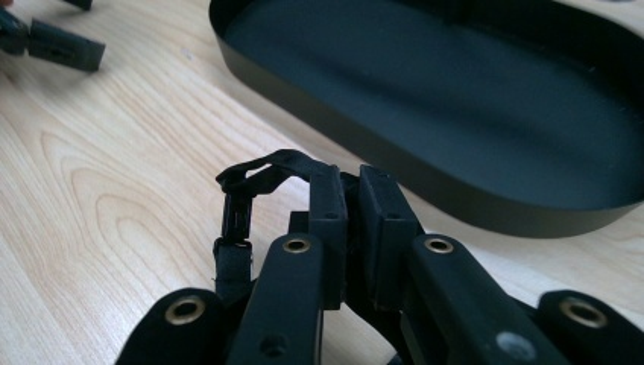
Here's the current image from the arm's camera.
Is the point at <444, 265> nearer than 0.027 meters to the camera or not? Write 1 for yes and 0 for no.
0
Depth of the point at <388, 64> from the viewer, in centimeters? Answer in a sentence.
The point at <388, 64> sits 22.6 centimeters from the camera.
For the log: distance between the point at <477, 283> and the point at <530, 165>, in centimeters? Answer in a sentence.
A straight line from the point at <477, 283> to the point at <530, 165> would be 14.7 centimeters long.
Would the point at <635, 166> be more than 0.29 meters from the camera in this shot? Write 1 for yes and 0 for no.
0
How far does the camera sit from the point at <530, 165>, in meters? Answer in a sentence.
The depth of the point at <530, 165> is 0.175 meters.
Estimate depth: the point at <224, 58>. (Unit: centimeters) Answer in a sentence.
From the viewpoint of this photo, the point at <224, 58> is 23.0 centimeters away.
